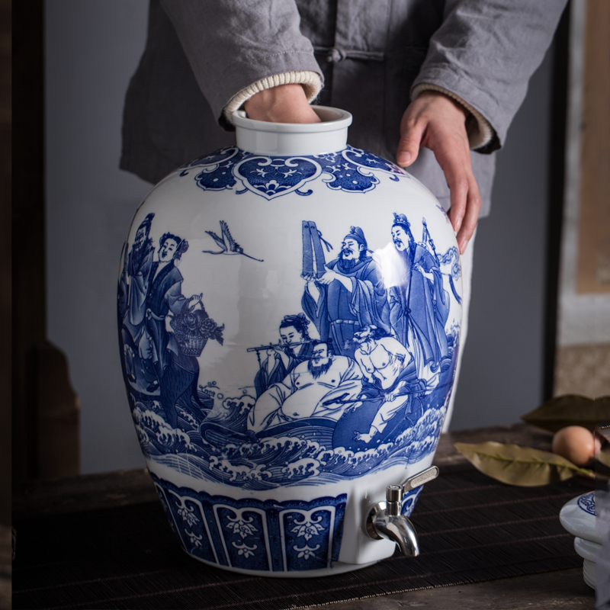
1. Say how far the brown egg at [574, 444] is from the knitted cuff at [274, 81].
56.3 cm.
2. I need to know which of the blue and white porcelain jar and the brown egg is farther from the camera.
The brown egg.
3. Tell me the depth offset from the knitted cuff at [274, 81] to the point at [169, 73].
30.5 cm.
4. please estimate depth for the point at [245, 357]
109.9 cm.
